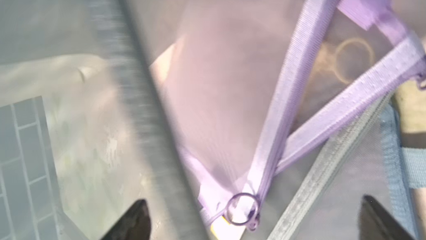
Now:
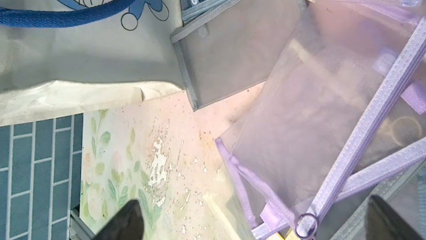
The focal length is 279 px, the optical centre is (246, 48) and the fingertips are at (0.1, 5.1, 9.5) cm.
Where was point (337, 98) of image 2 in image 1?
[260, 31]
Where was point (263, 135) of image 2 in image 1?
[187, 99]
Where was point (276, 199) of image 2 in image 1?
[210, 177]
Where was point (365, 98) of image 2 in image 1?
[292, 22]
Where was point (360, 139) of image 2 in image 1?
[290, 84]
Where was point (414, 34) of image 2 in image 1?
out of view
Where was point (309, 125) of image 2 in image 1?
[233, 76]
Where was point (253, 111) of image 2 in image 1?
[174, 70]
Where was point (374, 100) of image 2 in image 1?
[301, 22]
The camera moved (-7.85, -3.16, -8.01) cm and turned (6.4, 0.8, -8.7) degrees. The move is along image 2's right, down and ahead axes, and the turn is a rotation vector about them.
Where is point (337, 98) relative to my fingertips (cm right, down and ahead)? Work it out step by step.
Match in image 1: (260, 31)
Lens distortion: small
With the camera's turn undone = (260, 31) rotated by (-6.4, -0.8, 8.7) degrees = (256, 64)
Disparity in x = 256 - 337 = -81 px
Pixels from centre = 256 - 246 = 10 px
Depth = (focal length * move right - pixels from centre * move ahead) / disparity = (279 * (-7.85) - 10 * (-8.01)) / (-81) = (-2190.15 - (-80.1)) / (-81) = -2110.05 / (-81) = 26.1 cm
Right of the camera: about 8.5 cm
Down from the camera: about 4.3 cm
From the fingertips = (right, down, depth) - fingertips = (8.5, 4.3, 26.1) - (0.1, 5.1, 9.5) = (8.4, -0.8, 16.6) cm
Would closing now pinch that exact spot? no
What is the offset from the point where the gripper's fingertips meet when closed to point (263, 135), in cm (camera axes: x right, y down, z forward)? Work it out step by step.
Match in image 1: (187, 99)
Lens distortion: small
With the camera's turn undone = (187, 99) rotated by (-6.4, -0.8, 8.7) degrees = (172, 122)
Disparity in x = 172 - 263 = -91 px
Pixels from centre = 172 - 246 = -74 px
Depth = (focal length * move right - pixels from centre * move ahead) / disparity = (279 * (-7.85) - (-74) * (-8.01)) / (-91) = (-2190.15 - 592.74) / (-91) = -2782.89 / (-91) = 30.6 cm
Right of the camera: about 1.9 cm
Down from the camera: about 8.8 cm
From the fingertips = (right, down, depth) - fingertips = (1.9, 8.8, 30.6) - (0.1, 5.1, 9.5) = (1.8, 3.7, 21.1) cm
Would closing now pinch that exact spot? no
